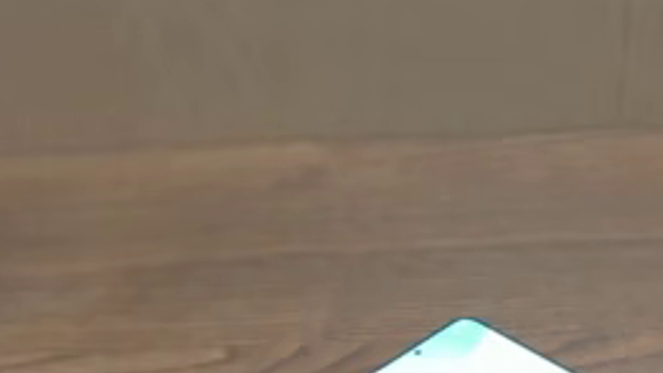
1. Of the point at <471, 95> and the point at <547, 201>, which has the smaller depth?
the point at <547, 201>
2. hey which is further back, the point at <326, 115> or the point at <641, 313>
the point at <326, 115>
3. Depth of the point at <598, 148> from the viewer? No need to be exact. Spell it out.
twenty-three inches
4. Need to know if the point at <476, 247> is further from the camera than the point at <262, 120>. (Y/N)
N
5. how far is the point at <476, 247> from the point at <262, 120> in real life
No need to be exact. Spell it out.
nine inches
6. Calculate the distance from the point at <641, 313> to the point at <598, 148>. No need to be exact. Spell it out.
eight inches
